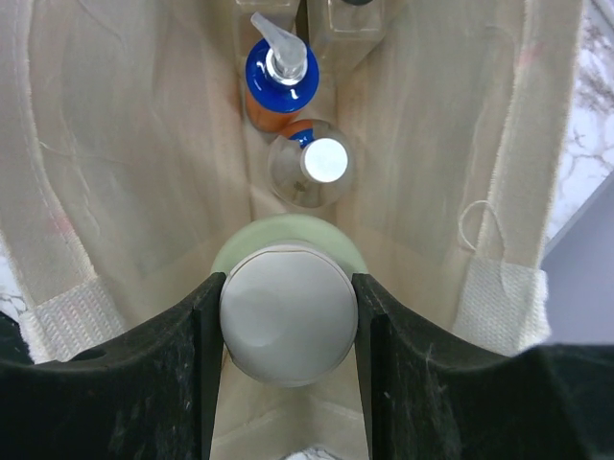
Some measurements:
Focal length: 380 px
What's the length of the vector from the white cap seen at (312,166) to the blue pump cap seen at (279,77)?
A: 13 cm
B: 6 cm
B

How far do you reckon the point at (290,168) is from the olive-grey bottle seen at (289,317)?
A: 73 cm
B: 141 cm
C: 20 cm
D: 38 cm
C

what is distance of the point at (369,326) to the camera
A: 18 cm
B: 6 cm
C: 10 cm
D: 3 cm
C

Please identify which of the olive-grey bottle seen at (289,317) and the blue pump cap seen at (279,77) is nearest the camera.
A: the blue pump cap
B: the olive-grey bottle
B

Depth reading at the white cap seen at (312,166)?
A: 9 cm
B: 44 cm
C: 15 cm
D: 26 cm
D

